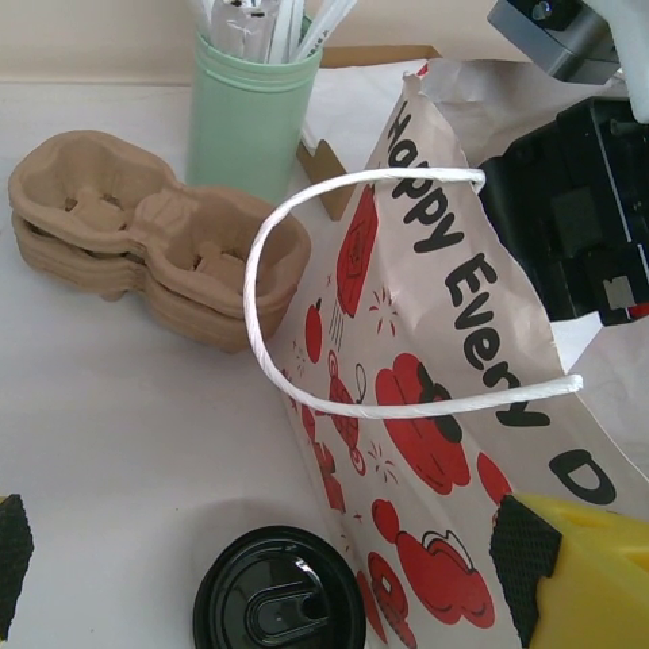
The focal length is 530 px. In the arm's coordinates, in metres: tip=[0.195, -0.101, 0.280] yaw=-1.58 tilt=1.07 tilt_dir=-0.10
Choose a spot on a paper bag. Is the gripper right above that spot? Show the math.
Paper bag: pixel (415, 310)
Spot straight below the gripper: (192, 636)
Error right in the picture ≈ 0.068 m
Error up in the picture ≈ 0.092 m
Picture right, in the arm's axes = (cos(yaw), sin(yaw)) = (cos(-1.58), sin(-1.58)) = (-0.009, -1.000)
Picture up, in the arm's axes = (-sin(yaw), cos(yaw)) = (1.000, -0.009)
Move = error right × picture right + error up × picture up = 0.068 × (-0.009, -1.000) + 0.092 × (1.000, -0.009) = (0.091, -0.069) m
New position = tip + move = (0.195, -0.101) + (0.091, -0.069) = (0.286, -0.170) m
Distance to move = √(0.091² + (-0.069)²) = 0.114 m
Lined up (within 0.02 m)? 0.114 ≥ 0.02, so no
